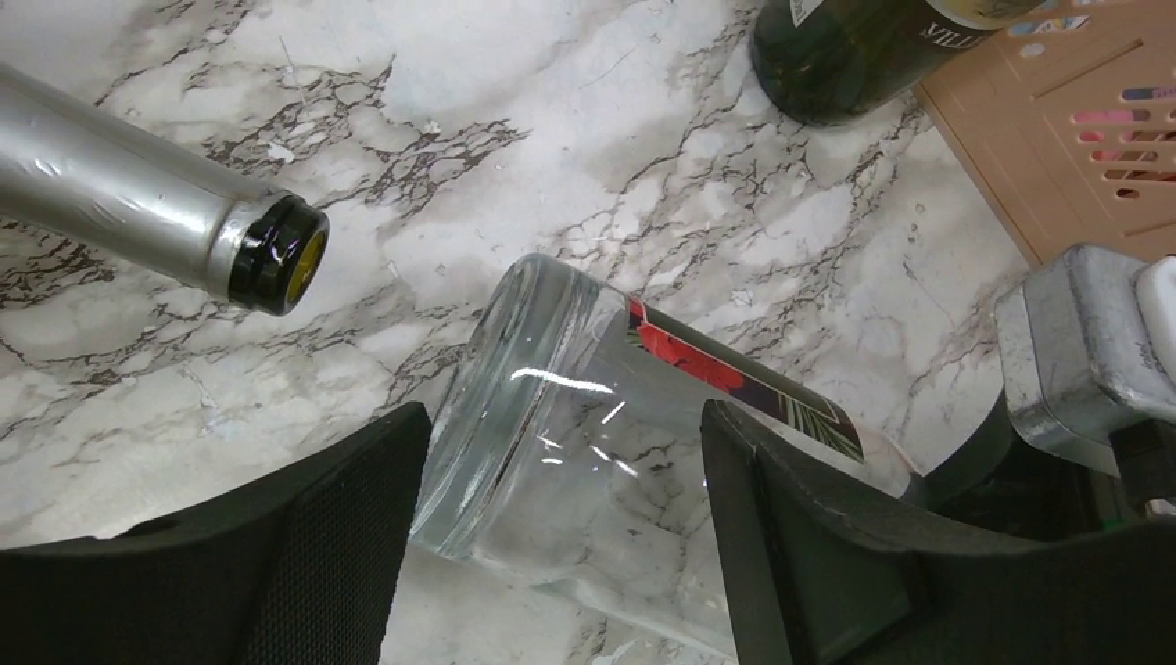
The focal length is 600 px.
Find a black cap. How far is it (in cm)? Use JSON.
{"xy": [279, 255], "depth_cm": 13.0}
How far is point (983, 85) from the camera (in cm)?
29.0
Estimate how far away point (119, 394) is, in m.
0.189
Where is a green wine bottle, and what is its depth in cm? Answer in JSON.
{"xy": [843, 51], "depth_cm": 24.3}
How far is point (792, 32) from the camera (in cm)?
25.5
